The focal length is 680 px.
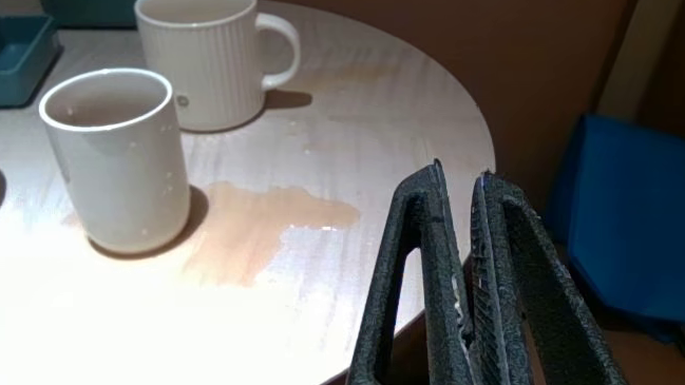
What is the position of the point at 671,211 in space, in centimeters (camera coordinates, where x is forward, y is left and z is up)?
(77.2, -39.3, -2.2)

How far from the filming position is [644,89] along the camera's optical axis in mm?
869

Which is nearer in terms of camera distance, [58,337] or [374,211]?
[58,337]

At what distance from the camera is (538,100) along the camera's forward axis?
3.012 ft

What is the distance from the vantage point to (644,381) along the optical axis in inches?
27.77

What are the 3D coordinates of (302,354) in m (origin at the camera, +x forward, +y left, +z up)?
(0.385, 0.021, -0.091)

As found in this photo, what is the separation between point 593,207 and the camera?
30.28 inches

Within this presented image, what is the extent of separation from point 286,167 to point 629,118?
22.57 inches

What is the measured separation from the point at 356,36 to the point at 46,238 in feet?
1.258

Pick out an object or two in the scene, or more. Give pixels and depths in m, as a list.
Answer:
- blue bag [674,235]: 0.760 m
- tea puddle [263,231]: 0.475 m
- small handleless cup [116,155]: 0.404 m

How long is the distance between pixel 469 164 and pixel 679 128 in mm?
478

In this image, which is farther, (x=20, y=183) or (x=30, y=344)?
(x=20, y=183)

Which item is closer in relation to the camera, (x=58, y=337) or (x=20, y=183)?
(x=58, y=337)

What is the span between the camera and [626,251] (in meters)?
0.752

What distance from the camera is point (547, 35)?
0.850m

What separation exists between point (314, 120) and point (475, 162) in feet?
0.488

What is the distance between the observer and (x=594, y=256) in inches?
29.47

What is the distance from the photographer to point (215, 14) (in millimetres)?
590
